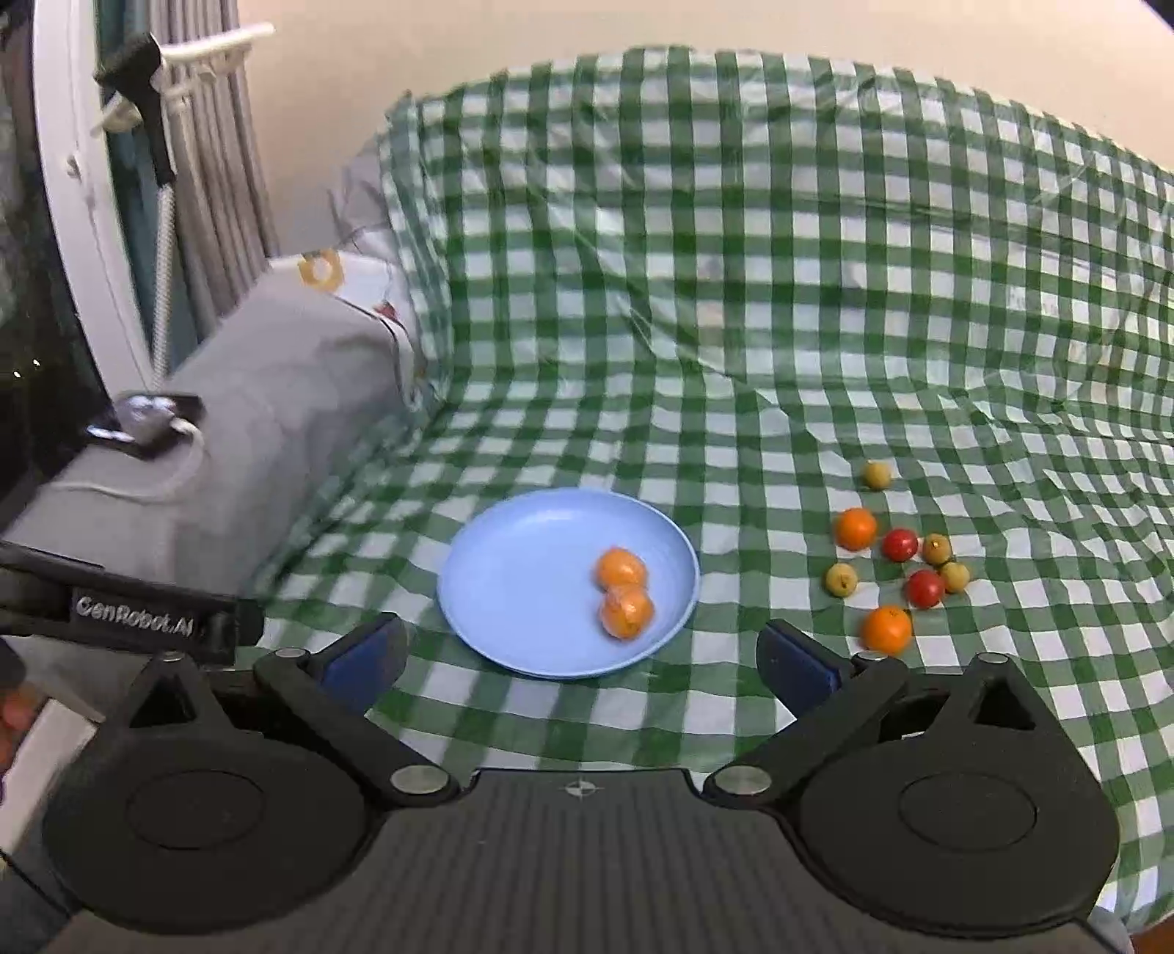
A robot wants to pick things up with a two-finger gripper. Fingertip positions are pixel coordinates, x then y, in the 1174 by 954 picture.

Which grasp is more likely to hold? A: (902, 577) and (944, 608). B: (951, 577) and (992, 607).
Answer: A

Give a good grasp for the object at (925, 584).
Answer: [[891, 575], [955, 608]]

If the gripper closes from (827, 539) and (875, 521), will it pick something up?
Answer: Yes

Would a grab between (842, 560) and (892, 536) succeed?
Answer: No

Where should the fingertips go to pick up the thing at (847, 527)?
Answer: [[829, 509], [885, 557]]

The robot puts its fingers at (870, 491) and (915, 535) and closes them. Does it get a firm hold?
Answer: No

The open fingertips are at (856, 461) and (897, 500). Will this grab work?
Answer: Yes

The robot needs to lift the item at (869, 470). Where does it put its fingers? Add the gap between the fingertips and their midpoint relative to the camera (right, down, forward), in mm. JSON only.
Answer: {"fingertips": [[860, 491], [892, 471]], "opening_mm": 58, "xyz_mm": [292, -11, 490]}

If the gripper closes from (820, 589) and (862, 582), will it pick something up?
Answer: Yes

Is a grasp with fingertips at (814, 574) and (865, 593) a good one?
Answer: Yes

